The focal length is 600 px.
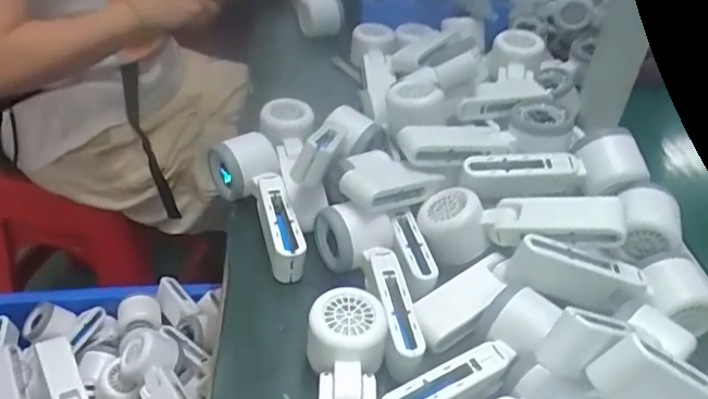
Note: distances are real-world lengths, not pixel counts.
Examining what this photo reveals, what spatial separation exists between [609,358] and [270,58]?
57.3 cm

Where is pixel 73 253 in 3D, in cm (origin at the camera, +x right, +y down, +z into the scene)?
(-51.8, 10.0, 111.0)

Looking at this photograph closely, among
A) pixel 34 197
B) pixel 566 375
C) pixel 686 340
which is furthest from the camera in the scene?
pixel 34 197

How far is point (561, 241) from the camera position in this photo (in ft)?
1.59

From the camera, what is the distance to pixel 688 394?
0.37 metres

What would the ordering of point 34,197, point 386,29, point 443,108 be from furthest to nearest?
point 34,197 > point 386,29 > point 443,108

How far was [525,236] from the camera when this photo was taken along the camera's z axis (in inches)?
18.69

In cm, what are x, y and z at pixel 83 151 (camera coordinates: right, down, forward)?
(-39.5, -7.0, 87.8)

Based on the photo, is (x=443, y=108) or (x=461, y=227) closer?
(x=461, y=227)

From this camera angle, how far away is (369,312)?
0.44m

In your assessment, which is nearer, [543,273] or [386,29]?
[543,273]

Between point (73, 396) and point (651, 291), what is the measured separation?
0.65 meters

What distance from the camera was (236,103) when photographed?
1.09m

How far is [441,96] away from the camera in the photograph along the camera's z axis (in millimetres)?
607

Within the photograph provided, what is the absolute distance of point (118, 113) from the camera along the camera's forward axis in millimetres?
895

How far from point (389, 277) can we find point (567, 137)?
22.9 centimetres

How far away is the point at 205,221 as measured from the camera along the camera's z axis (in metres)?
1.07

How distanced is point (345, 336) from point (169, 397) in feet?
1.07

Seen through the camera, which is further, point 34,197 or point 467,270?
point 34,197

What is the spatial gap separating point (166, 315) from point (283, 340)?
449mm

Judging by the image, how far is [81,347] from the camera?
0.84 m

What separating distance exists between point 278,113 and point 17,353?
0.48 meters

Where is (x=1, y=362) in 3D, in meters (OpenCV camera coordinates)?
(-0.445, 0.206, 0.758)
